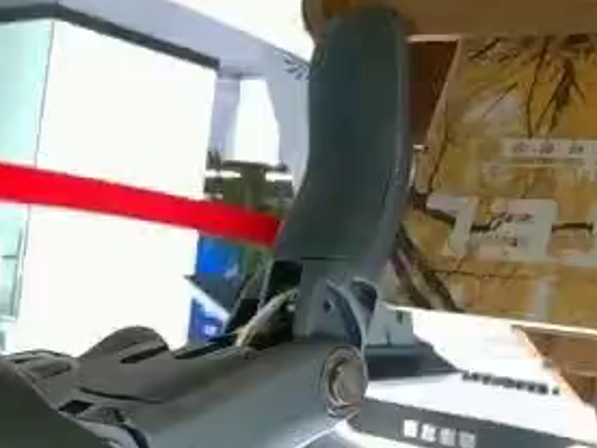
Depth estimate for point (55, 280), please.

350.1 centimetres

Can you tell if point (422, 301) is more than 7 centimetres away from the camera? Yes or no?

yes

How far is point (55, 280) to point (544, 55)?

351.9 centimetres

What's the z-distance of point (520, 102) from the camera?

11.6 centimetres

